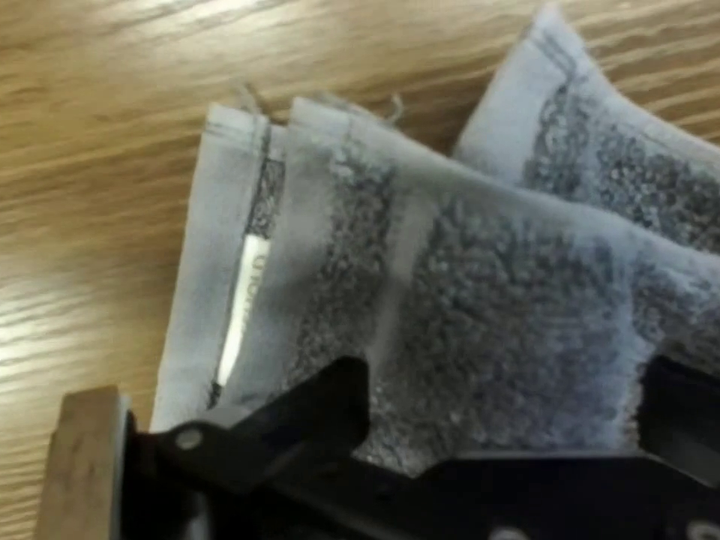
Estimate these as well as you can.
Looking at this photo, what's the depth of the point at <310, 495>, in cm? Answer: Around 8.6 cm
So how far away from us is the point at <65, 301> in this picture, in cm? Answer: Around 17.3 cm
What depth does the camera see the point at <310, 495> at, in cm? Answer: Around 8.6 cm
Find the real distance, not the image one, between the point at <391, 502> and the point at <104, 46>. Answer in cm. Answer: Around 14.0 cm
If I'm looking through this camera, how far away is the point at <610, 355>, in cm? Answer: Around 14.9 cm
